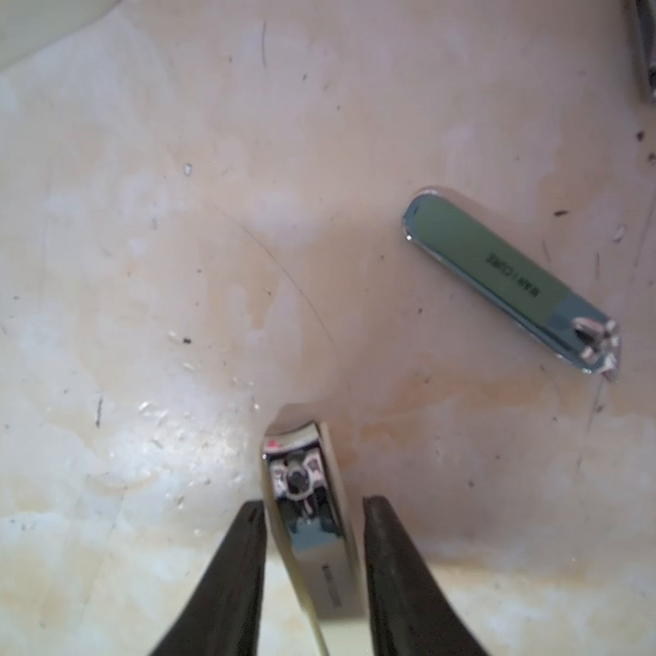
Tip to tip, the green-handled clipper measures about 0.065 m.
